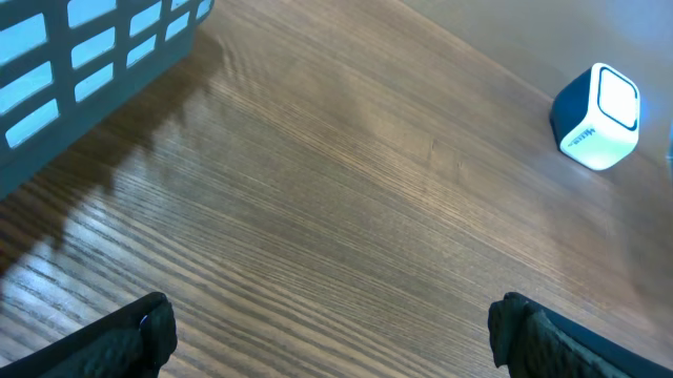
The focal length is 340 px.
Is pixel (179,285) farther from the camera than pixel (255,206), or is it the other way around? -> Pixel (255,206).
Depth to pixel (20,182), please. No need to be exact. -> 18cm.
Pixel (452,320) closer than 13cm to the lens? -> No.
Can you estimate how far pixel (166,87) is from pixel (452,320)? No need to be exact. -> 27cm.
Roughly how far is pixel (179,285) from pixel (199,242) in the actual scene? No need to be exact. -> 3cm.
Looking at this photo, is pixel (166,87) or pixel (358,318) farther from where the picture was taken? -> Pixel (166,87).
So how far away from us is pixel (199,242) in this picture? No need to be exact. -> 20cm.
